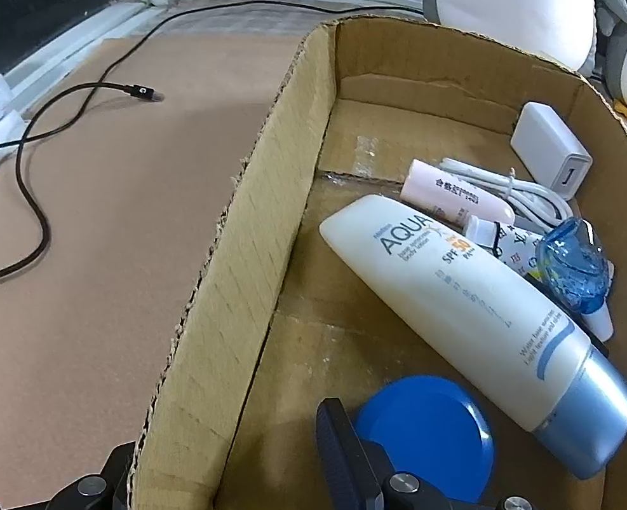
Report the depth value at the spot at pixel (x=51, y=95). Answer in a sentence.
It's roughly 0.291 metres from the lens.

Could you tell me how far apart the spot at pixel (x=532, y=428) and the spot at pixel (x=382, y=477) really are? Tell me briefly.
About 0.064 metres apart.

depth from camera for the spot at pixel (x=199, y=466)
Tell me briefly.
Looks like 0.088 metres.

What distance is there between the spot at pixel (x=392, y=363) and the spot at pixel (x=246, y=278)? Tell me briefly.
Best guess: 0.062 metres.

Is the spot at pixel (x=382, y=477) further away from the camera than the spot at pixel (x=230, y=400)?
no

